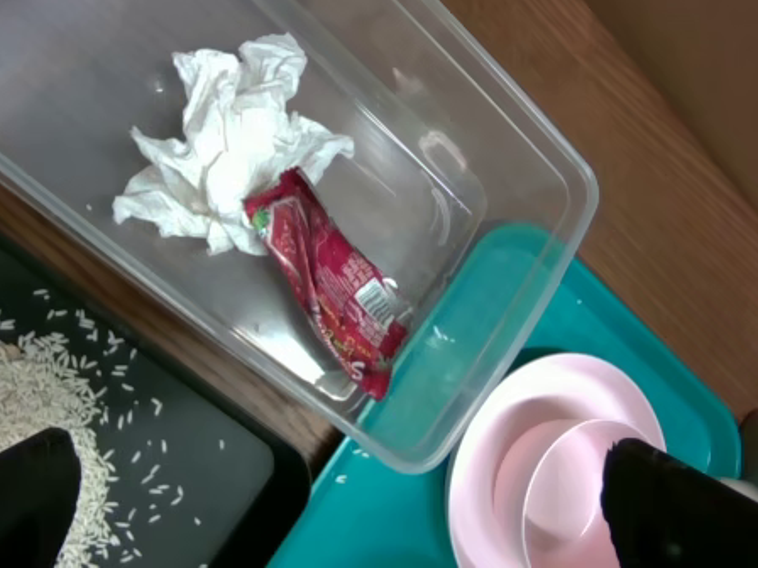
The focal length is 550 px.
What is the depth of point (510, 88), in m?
0.276
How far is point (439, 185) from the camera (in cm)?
37.0
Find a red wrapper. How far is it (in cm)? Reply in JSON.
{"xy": [351, 303], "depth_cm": 32.1}
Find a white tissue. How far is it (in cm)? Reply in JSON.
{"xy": [249, 142], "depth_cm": 27.6}
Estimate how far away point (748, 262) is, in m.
0.486
